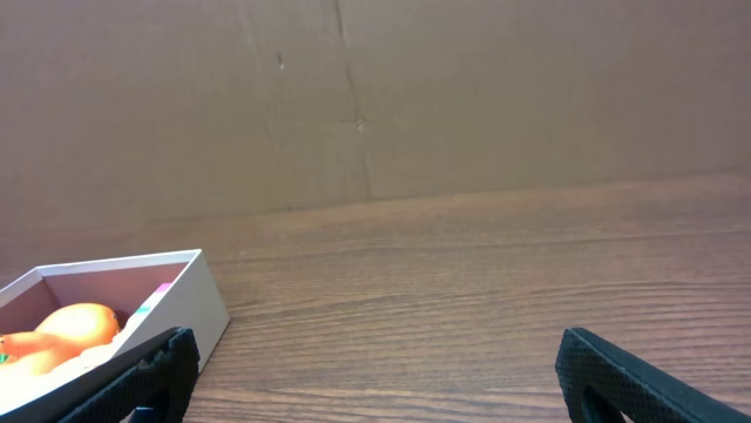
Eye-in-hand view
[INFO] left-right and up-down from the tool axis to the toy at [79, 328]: left: 27.7 centimetres / down: 17.7 centimetres
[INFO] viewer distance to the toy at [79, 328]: 35.4 centimetres
